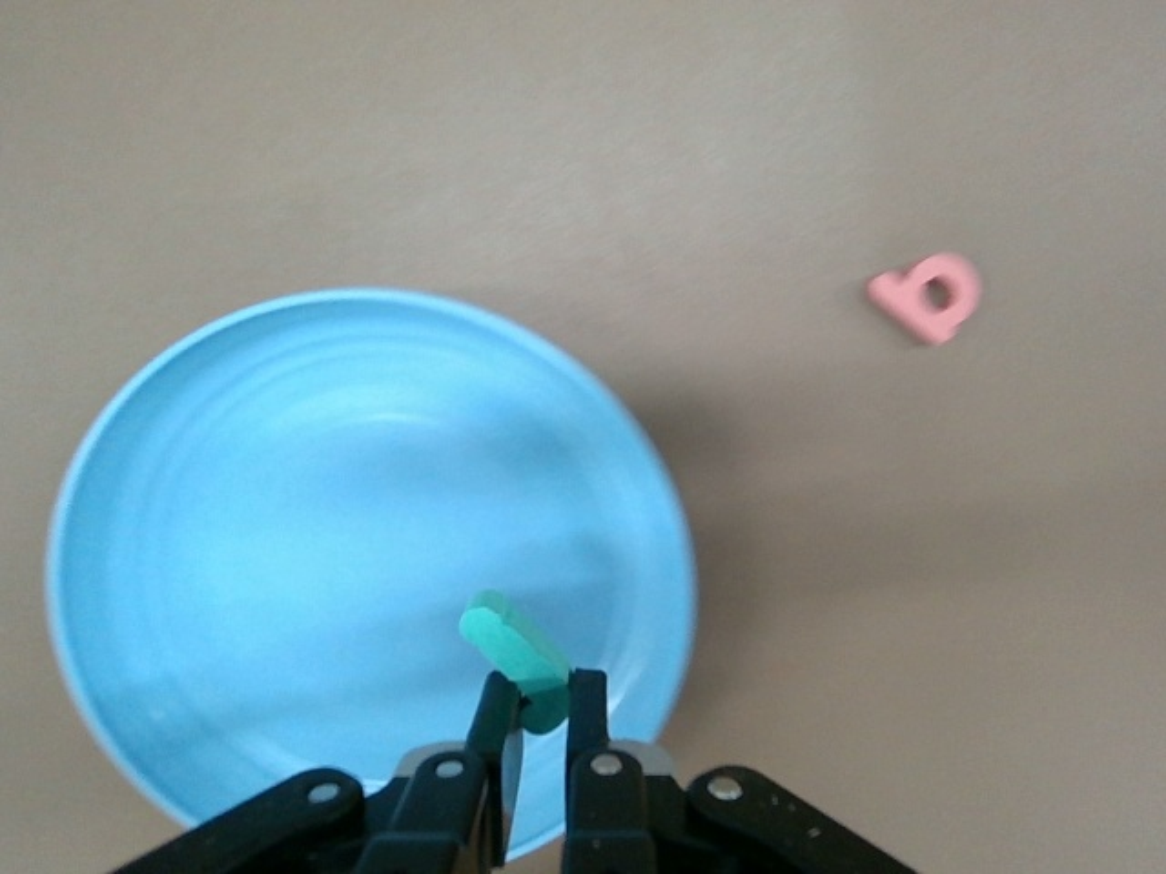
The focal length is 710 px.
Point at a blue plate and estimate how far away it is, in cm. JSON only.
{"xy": [294, 499], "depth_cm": 23.5}
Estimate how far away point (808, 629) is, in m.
0.254
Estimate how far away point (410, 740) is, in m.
0.249
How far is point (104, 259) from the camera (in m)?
0.223
